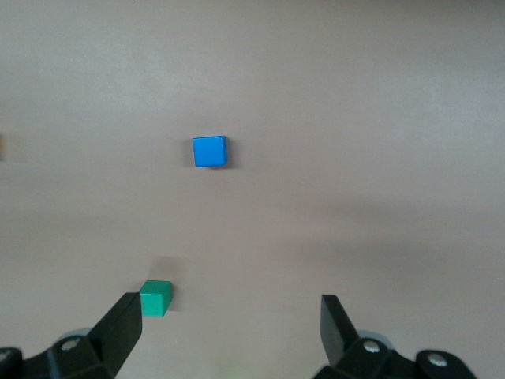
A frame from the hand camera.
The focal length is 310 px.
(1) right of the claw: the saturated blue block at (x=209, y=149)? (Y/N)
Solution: N
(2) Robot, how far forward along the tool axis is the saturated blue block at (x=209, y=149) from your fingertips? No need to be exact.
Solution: 0.36 meters
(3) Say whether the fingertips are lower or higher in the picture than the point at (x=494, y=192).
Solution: lower
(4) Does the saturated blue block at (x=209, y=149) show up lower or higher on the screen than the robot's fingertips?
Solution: higher
